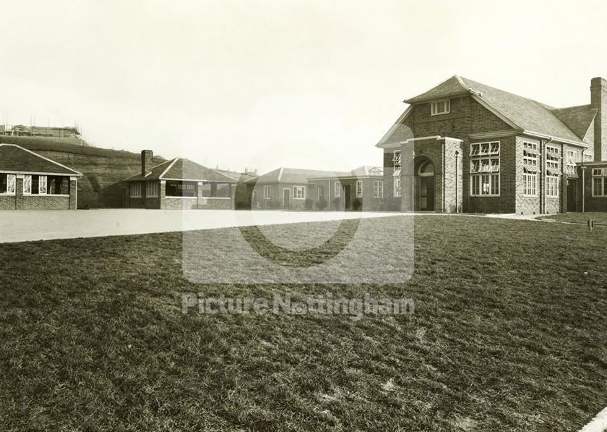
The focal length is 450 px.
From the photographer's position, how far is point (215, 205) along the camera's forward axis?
45.0 m

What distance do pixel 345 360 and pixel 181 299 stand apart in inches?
109

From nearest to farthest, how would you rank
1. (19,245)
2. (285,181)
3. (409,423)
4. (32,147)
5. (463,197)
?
(409,423)
(19,245)
(463,197)
(285,181)
(32,147)

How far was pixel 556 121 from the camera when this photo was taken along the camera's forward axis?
34972 millimetres

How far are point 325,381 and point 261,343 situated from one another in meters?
1.11

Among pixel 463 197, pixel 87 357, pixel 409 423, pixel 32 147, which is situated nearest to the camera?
pixel 409 423

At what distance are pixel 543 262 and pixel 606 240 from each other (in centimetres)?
477

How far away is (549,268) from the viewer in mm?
10078

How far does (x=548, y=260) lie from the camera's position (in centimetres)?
1077

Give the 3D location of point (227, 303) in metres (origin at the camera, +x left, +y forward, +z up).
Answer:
(1.15, 6.82, -1.31)

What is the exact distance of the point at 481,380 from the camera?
5.12 m

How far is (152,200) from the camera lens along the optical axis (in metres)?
44.0

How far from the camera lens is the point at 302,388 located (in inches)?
182

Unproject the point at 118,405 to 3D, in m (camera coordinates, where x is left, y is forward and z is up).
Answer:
(1.69, 4.13, -1.72)

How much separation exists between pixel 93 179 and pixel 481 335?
65145 mm

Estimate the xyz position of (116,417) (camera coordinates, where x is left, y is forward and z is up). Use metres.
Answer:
(1.63, 3.96, -1.75)

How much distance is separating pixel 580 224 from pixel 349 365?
1698cm

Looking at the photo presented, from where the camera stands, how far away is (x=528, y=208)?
90.9ft

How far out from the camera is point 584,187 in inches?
1271

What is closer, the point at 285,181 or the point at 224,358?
the point at 224,358

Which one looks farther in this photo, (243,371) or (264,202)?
(264,202)

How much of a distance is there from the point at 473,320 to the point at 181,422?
4.63 metres

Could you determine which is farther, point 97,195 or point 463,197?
point 97,195
